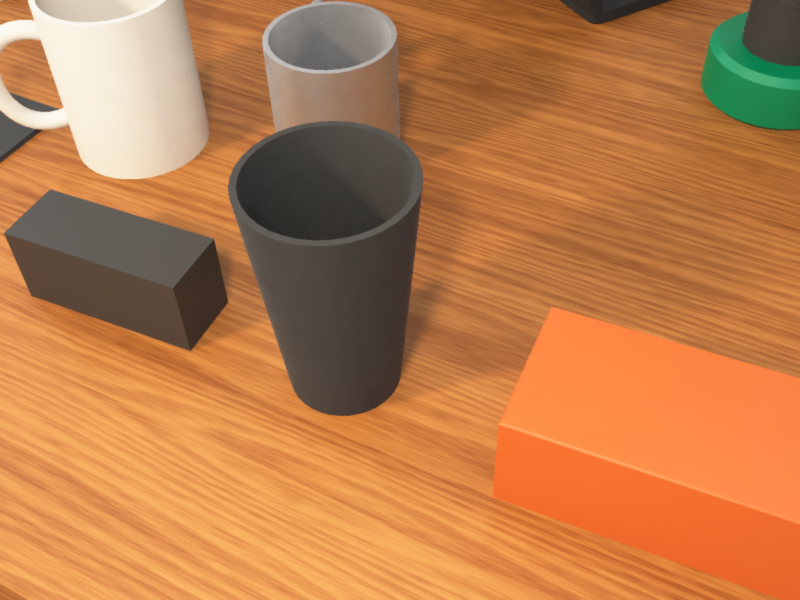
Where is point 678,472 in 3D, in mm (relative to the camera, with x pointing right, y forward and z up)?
(99, 343, -62)

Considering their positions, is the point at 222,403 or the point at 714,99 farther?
the point at 714,99

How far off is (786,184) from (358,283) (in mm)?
291

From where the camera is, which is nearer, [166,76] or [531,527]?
[531,527]

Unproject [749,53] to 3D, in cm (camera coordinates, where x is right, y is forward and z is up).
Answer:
(20.2, 55.7, 14.3)

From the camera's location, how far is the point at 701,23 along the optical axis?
64.6 centimetres

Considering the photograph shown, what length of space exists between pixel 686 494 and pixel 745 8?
17.12 inches

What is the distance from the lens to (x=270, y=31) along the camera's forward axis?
20.01 inches

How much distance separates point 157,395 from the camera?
17.29 inches

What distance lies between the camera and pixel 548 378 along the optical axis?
1.227 ft

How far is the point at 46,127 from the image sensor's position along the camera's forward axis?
1.792 feet

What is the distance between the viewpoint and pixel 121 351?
458mm

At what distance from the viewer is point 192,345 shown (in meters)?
0.457

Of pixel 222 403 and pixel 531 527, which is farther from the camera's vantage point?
pixel 222 403

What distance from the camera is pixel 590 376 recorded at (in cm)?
37.4

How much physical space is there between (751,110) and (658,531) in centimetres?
29.4

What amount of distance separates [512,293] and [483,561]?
5.80 inches
